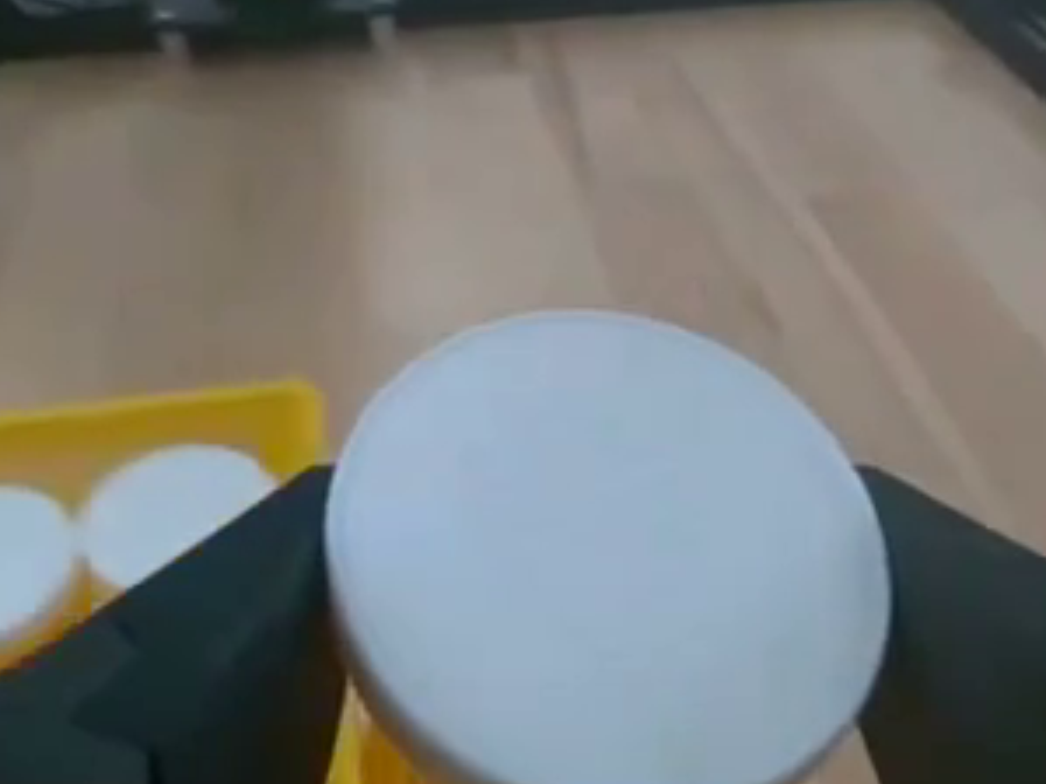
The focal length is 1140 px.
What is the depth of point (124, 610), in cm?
7.4
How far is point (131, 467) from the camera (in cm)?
26.7
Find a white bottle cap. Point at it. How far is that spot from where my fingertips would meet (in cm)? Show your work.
Where the fingertips would meet: at (588, 534), depth ≈ 10.9 cm
White bottle cap: at (176, 491), depth ≈ 26.1 cm
Forward = object depth - fingertip depth = 26.1 - 10.9 = 15.2 cm
Right of the fingertips ≈ -8.0 cm
Down from the fingertips ≈ 1.6 cm
Total distance = √(forward² + right² + down²) = √(15.2² + (-8.0)² + 1.6²) = 17.3 cm
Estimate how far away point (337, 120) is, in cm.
52.5
